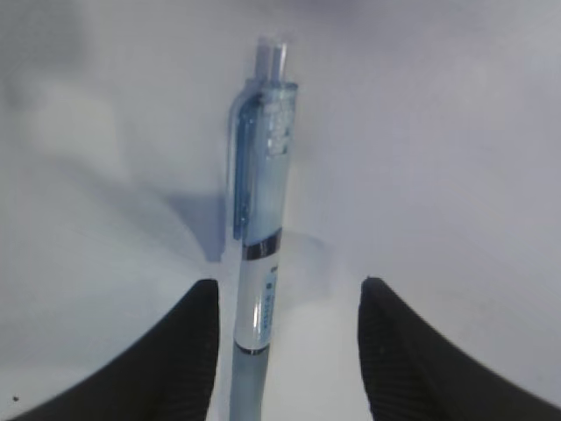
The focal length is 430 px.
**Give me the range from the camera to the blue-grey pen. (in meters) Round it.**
0.11 metres

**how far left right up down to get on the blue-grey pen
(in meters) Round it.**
left: 0.01 metres, up: 0.05 metres

